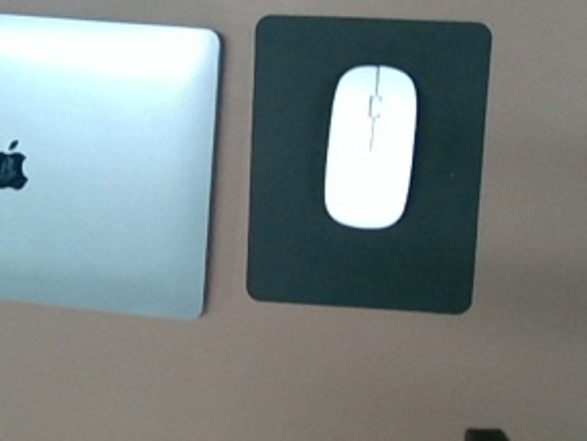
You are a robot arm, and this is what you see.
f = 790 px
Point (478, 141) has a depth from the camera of 55.4 cm.
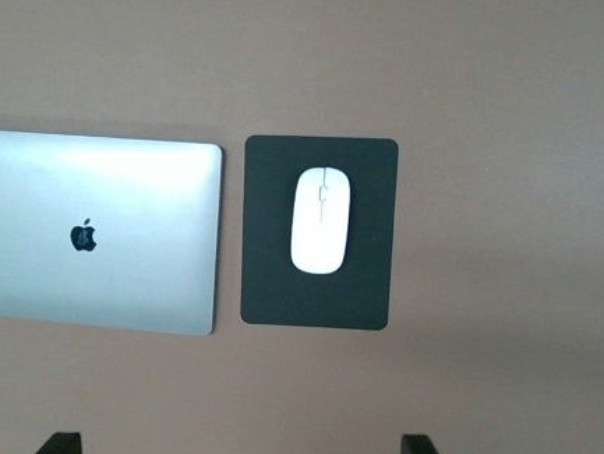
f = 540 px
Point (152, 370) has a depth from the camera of 61.0 cm.
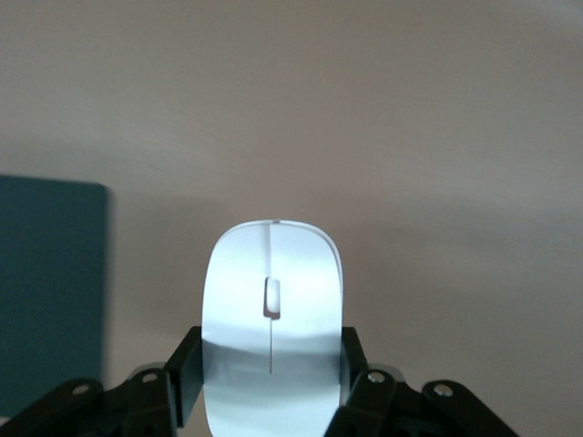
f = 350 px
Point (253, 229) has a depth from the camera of 13.8 cm.
